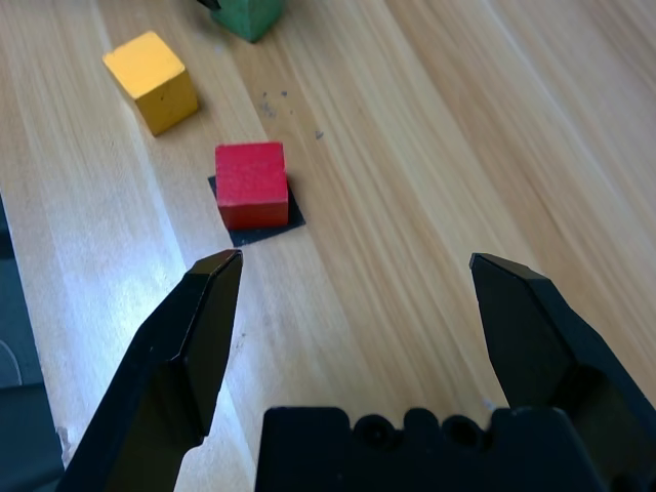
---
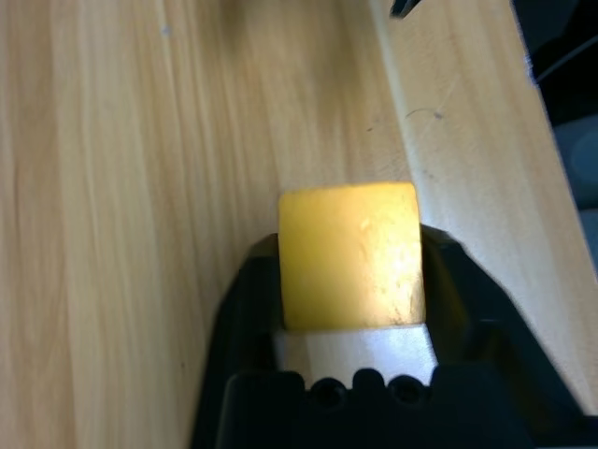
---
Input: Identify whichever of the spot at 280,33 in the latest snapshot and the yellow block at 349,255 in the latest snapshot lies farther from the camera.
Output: spot at 280,33 in the latest snapshot
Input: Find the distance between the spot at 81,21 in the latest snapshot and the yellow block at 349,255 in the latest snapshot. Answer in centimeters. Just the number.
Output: 27.0
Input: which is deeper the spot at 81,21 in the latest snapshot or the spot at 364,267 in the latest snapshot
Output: spot at 81,21 in the latest snapshot
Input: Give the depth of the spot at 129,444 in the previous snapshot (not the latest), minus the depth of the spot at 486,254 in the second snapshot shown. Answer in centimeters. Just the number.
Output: -15.1
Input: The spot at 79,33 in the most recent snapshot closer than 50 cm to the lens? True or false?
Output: true
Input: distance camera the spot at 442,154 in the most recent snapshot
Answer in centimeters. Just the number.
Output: 22.8
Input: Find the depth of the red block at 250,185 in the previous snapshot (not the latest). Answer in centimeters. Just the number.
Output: 22.9
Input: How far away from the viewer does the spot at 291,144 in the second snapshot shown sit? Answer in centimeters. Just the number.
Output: 23.4
